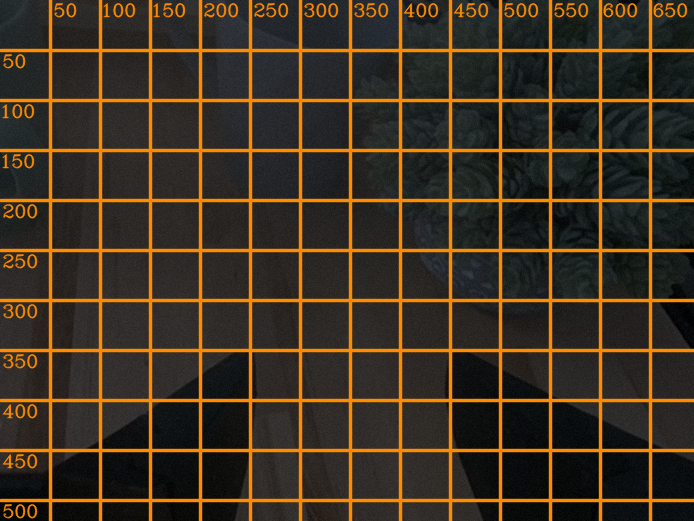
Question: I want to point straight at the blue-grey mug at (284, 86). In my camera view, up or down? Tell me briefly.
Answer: Go up.

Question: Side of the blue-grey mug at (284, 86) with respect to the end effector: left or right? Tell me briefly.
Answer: I'm going with left.

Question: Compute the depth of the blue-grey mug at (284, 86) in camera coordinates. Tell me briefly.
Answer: Depth: 222 mm.

